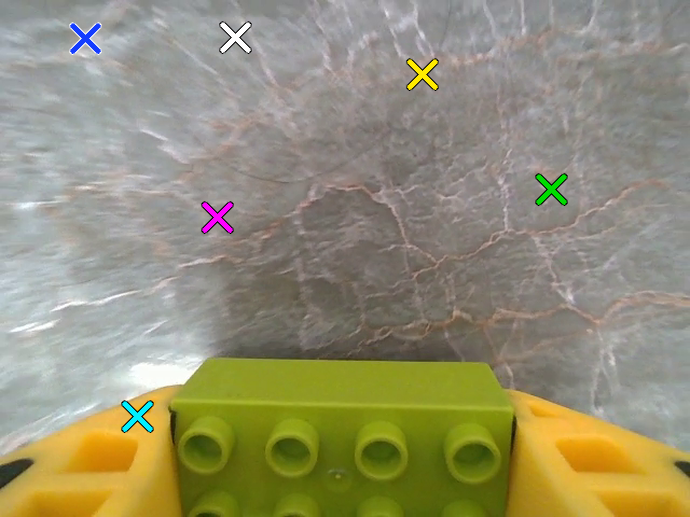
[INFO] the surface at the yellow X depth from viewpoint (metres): 0.091
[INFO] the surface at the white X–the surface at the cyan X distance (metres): 0.080
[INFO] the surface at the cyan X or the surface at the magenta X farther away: surface at the magenta X
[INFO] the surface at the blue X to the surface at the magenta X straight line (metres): 0.048
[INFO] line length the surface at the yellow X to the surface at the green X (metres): 0.038
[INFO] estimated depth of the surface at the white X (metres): 0.091
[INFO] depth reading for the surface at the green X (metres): 0.094
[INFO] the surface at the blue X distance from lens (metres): 0.093
